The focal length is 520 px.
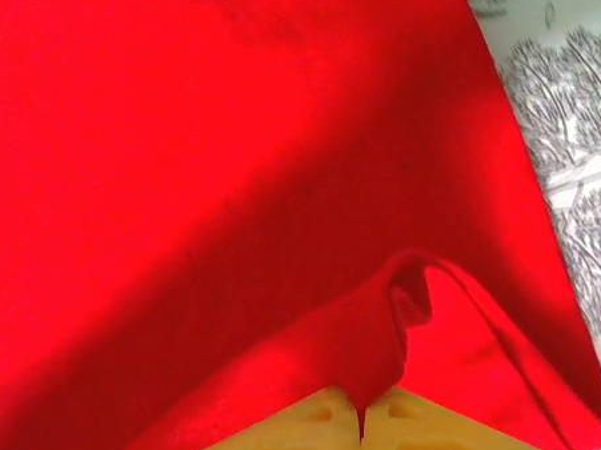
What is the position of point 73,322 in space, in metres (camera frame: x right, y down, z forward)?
(-0.106, 0.046, 0.256)

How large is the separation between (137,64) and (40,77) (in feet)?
0.187

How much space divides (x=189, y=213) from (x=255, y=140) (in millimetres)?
43

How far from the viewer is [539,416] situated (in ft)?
0.546

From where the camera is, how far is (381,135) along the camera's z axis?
0.599 ft

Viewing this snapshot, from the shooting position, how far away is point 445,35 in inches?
6.58

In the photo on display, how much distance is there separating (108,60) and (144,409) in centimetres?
15.3

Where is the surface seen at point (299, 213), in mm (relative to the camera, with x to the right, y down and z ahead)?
(0, -4, 200)

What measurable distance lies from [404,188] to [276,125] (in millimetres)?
55

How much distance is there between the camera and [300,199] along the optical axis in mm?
199

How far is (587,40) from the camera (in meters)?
0.151

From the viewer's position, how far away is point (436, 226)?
0.578 feet

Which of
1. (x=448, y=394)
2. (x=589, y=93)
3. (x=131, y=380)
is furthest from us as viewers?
(x=131, y=380)

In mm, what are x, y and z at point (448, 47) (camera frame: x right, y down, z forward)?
(49, -59, 167)

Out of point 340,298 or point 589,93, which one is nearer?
point 589,93

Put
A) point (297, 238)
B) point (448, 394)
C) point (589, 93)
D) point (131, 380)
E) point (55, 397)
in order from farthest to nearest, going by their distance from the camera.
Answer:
point (55, 397), point (131, 380), point (297, 238), point (448, 394), point (589, 93)

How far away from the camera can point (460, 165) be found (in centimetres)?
17.1

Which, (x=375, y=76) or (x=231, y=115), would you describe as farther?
(x=231, y=115)

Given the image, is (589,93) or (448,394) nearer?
(589,93)

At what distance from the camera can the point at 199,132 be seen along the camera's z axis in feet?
0.701

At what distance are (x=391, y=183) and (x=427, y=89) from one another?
3.4 cm

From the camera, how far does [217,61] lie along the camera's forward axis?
0.676ft

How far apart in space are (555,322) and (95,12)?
222 mm
